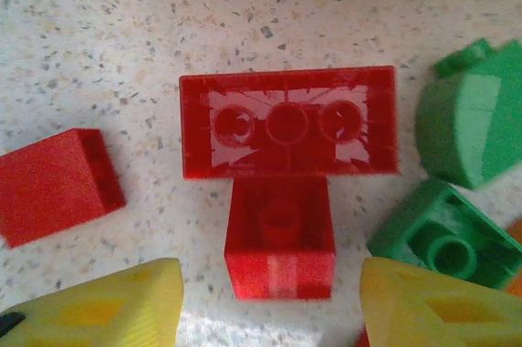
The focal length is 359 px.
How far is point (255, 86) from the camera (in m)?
0.11
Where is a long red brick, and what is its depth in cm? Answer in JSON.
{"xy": [288, 126], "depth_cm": 10.6}
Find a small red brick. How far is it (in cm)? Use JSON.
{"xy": [279, 239], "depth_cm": 10.6}
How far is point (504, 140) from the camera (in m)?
0.09
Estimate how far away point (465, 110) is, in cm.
9.4
